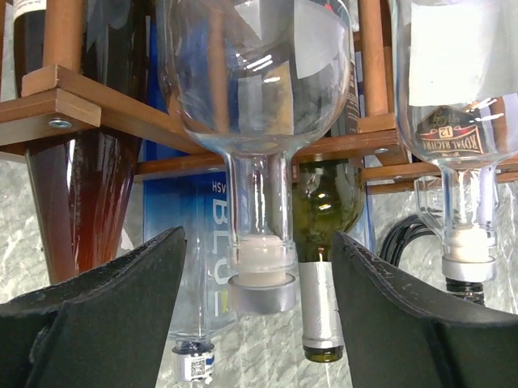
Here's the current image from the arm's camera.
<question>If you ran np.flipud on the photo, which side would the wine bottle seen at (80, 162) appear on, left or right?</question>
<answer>left</answer>
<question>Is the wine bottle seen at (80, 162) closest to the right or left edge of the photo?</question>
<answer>left</answer>
